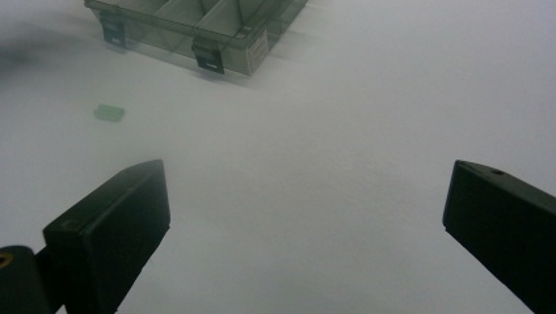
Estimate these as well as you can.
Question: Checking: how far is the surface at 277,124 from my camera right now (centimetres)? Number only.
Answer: 23.3

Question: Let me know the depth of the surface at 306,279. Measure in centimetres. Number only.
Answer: 17.1

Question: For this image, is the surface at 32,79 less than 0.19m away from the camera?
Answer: no

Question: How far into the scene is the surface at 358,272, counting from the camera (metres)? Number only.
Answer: 0.171

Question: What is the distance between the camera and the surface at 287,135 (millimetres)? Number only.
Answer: 227

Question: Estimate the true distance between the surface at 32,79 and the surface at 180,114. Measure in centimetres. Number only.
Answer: 17.4

